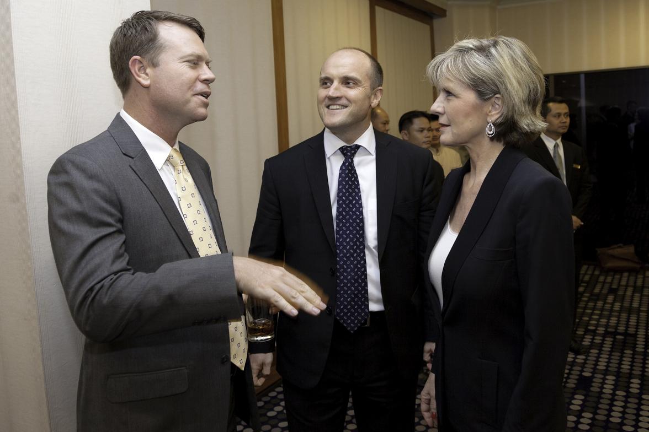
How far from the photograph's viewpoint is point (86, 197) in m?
1.20

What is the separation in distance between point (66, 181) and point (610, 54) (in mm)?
7154

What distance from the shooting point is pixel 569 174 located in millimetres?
4453

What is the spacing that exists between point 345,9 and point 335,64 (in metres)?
3.29

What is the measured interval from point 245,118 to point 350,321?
2242 millimetres

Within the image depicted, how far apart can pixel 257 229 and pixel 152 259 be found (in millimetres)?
707

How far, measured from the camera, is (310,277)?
1915 millimetres

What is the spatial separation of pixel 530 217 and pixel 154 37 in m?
1.10

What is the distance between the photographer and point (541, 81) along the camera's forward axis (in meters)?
1.57

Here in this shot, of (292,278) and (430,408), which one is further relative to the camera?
(430,408)

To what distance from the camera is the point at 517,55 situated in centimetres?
153

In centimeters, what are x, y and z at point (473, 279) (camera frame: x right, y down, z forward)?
(40, 17, 143)

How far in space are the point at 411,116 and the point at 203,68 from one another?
3281mm

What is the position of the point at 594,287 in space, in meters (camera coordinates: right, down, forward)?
(2.88, 0.77, 5.70)

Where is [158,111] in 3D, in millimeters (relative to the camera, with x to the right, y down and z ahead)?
(-457, -287, 1466)

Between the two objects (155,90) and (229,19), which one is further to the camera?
(229,19)

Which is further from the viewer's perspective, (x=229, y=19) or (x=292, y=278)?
(x=229, y=19)

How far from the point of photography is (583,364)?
3719 mm

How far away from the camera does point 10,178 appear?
4.81 feet

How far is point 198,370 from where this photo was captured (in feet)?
4.60

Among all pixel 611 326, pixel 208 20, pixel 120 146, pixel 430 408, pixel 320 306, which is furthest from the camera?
pixel 611 326

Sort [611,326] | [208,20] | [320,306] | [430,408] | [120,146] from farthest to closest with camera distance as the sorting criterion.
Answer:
[611,326] > [208,20] > [430,408] > [120,146] > [320,306]

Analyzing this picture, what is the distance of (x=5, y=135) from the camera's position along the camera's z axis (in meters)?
1.45
